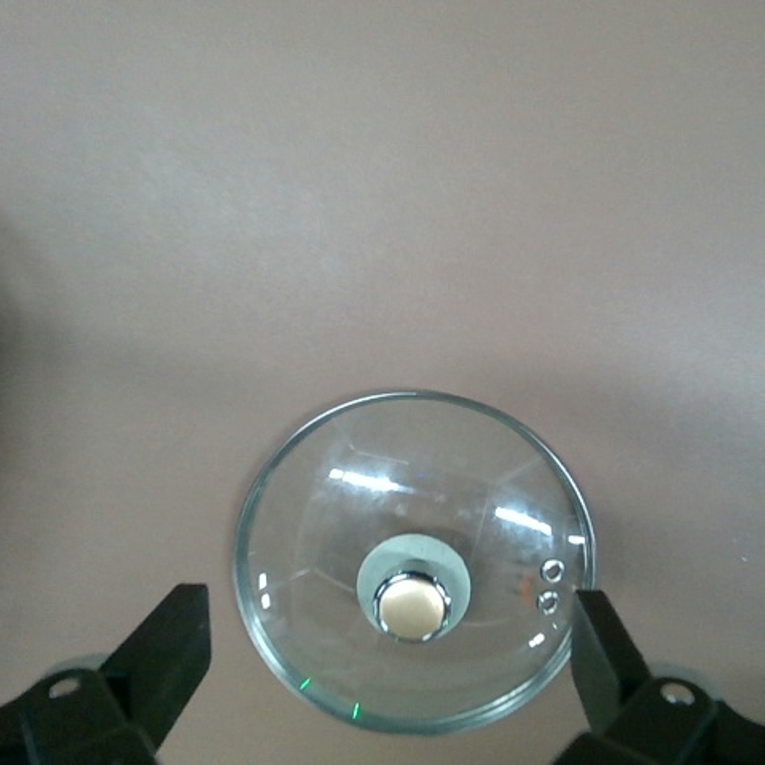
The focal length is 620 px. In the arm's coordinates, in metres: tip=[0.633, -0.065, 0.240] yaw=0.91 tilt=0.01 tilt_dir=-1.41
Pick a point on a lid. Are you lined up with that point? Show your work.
Lid: at (396, 480)
Going straight down, the gripper lands at: (419, 448)
Offset right in the image ≈ -0.016 m
Offset up in the image ≈ -0.021 m
Image right, in the arm's axes = (cos(yaw), sin(yaw)) = (cos(0.91), sin(0.91)) = (0.614, 0.790)
Image up, in the arm's axes = (-sin(yaw), cos(yaw)) = (-0.790, 0.614)
Move = offset right × image right + offset up × image up = -0.016 × (0.614, 0.790) + (-0.021) × (-0.790, 0.614) = (0.007, -0.026) m
Goal = tip + move = (0.633, -0.065) + (0.007, -0.026) = (0.640, -0.091) m
Length of the move = √(0.007² + (-0.026)²) = 0.027 m
Lined up (within 0.02 m)? 0.027 ≥ 0.02, so no
